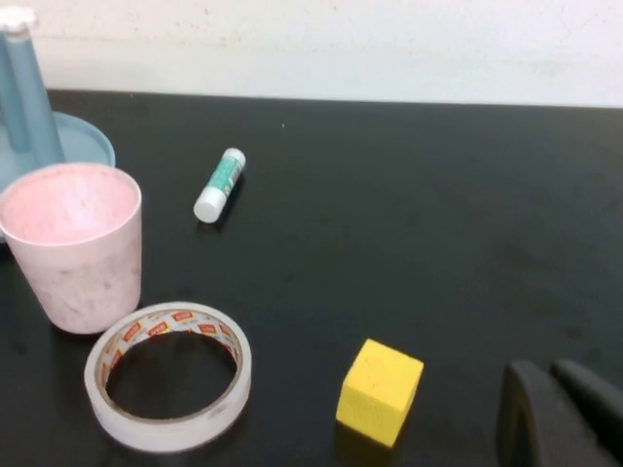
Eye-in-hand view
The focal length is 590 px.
**Question:** Which would hide a smaller part of the camera image when carried close to the lens, the yellow block seen at (380,386) or the tape roll? Format: JSON
**Answer:** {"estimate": "the yellow block"}

**Question:** With x increasing rightward, is the step dx from the pink cup to the image centre positive? Format: JSON
**Answer:** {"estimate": "yes"}

**Question:** Would the claim that the tape roll is smaller than the yellow block seen at (380,386) be incorrect for the real objects? Format: JSON
**Answer:** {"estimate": "yes"}

**Question:** If the aim is to nudge the yellow block seen at (380,386) so it ends up further from the tape roll, should the gripper contact the yellow block seen at (380,386) on its right or left side from the camera's perspective? Format: JSON
**Answer:** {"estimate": "left"}

**Question:** If the image were rotated 90 degrees clockwise, would the pink cup be below or above the yellow block seen at (380,386)? Format: JSON
**Answer:** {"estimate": "above"}

